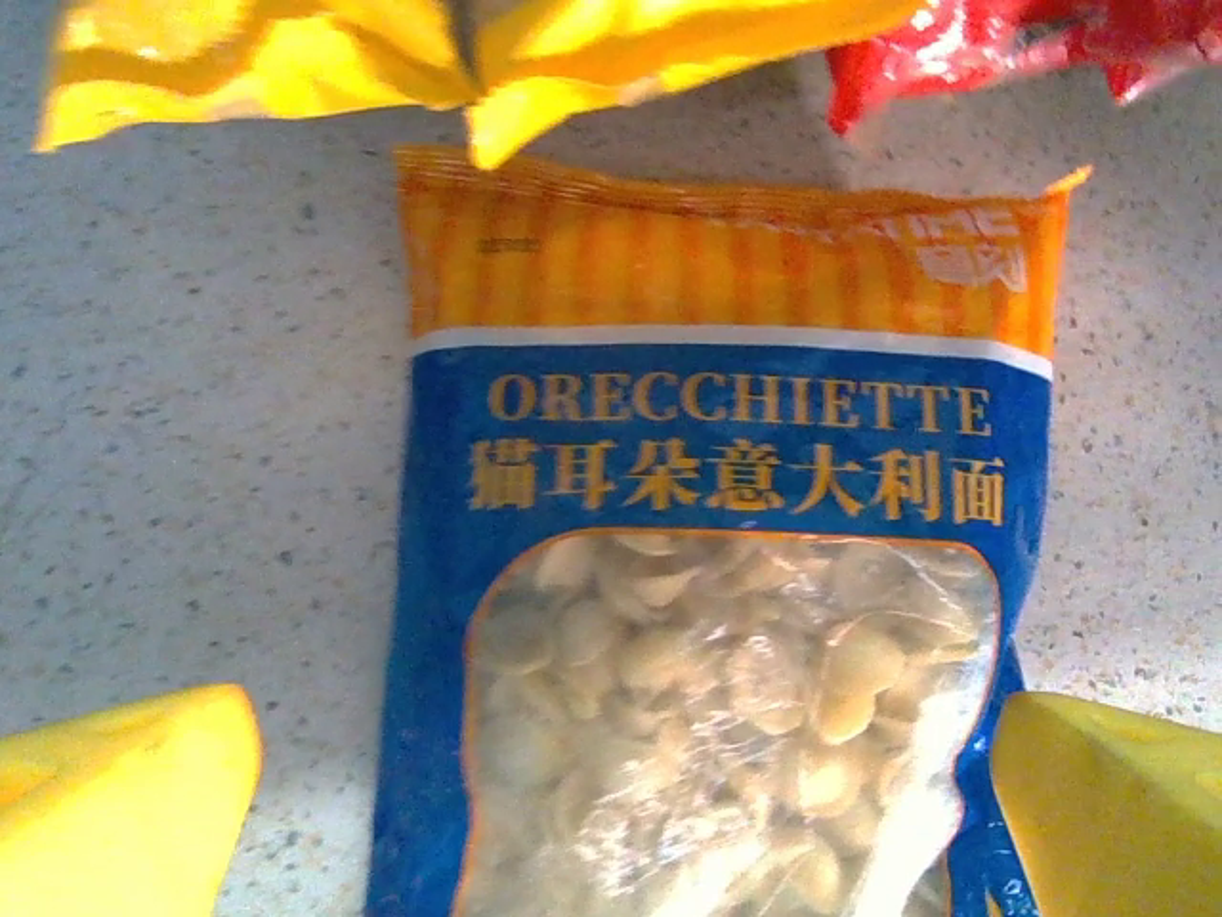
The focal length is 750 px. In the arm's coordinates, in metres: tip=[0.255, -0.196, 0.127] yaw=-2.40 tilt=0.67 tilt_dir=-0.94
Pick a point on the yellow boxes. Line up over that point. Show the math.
Yellow boxes: pixel (289, 58)
Spot straight below the gripper: (594, 675)
Error right in the image ≈ -0.063 m
Error up in the image ≈ 0.120 m
Image right, in the arm's axes = (cos(yaw), sin(yaw)) = (cos(-2.40), sin(-2.40)) = (-0.737, -0.675)
Image up, in the arm's axes = (-sin(yaw), cos(yaw)) = (0.675, -0.737)
Move = error right × image right + error up × image up = -0.063 × (-0.737, -0.675) + 0.120 × (0.675, -0.737) = (0.127, -0.046) m
Target = tip + move = (0.255, -0.196) + (0.127, -0.046) = (0.382, -0.242) m
Distance to move = √(0.127² + (-0.046)²) = 0.135 m
Lined up before moving (within 0.02 m)? 0.135 ≥ 0.02, so no
